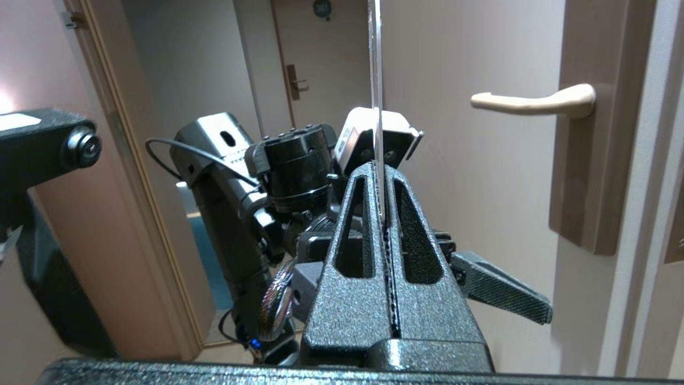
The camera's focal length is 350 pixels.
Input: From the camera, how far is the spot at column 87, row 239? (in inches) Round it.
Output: 52 inches
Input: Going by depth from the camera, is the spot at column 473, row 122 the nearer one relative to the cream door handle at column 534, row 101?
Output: No
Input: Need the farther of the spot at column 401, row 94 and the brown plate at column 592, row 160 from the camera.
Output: The spot at column 401, row 94
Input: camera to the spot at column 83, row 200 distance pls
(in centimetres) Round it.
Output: 127 centimetres
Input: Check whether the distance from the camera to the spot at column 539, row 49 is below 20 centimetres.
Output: No
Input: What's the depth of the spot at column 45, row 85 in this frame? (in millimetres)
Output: 1104 millimetres
